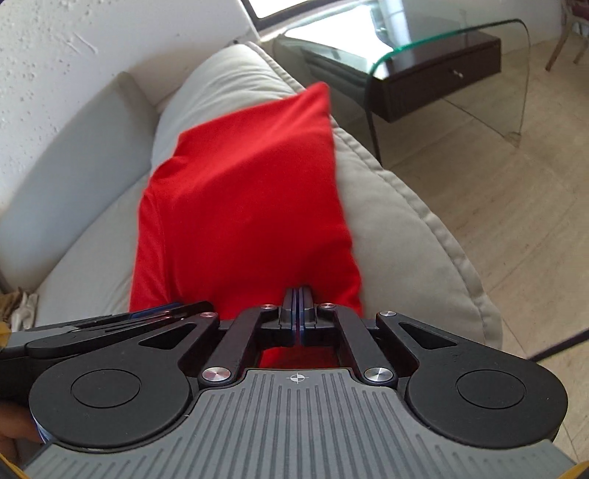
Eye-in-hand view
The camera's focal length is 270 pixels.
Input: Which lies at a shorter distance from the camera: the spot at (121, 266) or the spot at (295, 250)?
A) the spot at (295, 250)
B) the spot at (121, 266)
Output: A) the spot at (295, 250)
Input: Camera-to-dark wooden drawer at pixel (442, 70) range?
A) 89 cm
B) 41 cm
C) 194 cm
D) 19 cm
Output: B) 41 cm
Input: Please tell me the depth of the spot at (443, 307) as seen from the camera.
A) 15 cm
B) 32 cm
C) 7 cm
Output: A) 15 cm
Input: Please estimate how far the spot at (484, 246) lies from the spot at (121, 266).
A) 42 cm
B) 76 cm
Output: B) 76 cm
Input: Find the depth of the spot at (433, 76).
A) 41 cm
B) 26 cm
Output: A) 41 cm
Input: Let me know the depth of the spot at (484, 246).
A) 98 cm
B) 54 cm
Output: B) 54 cm
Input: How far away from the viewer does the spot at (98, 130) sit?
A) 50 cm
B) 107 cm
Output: A) 50 cm
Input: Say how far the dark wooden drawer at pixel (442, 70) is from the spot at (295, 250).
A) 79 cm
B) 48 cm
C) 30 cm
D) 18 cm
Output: B) 48 cm
